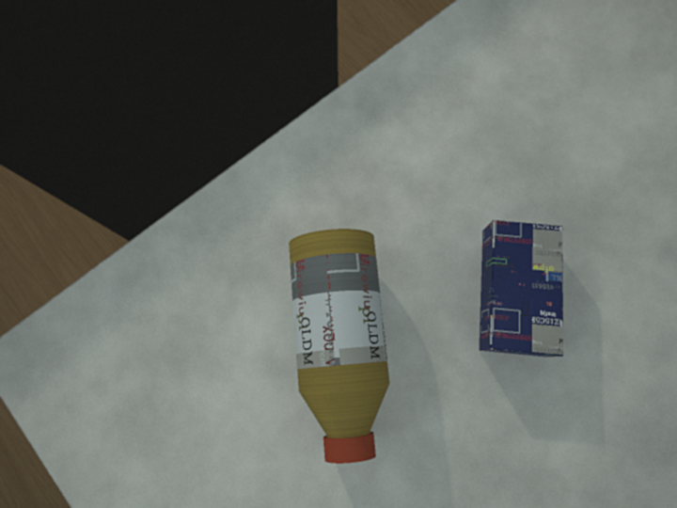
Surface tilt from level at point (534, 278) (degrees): 0
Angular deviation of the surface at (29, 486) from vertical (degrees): 90
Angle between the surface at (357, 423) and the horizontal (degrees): 36
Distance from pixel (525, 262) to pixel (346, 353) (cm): 13.1
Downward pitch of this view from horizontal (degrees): 77
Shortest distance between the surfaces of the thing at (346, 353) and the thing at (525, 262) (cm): 6.4
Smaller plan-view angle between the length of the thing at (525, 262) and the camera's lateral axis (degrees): 85
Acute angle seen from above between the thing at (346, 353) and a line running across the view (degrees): 85
